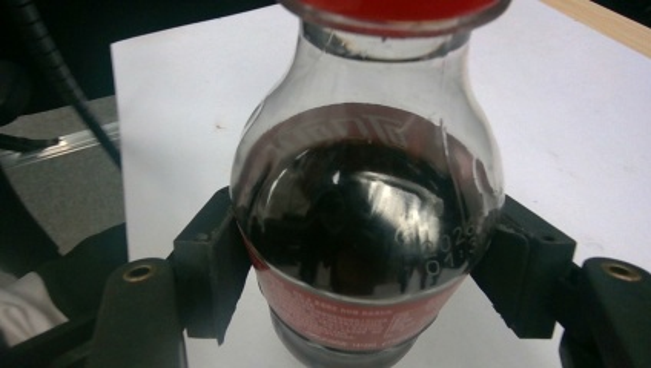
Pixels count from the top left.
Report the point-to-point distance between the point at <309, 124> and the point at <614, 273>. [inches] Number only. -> 2.6
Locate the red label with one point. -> <346, 315>
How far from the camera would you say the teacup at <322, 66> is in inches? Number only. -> Not in this picture
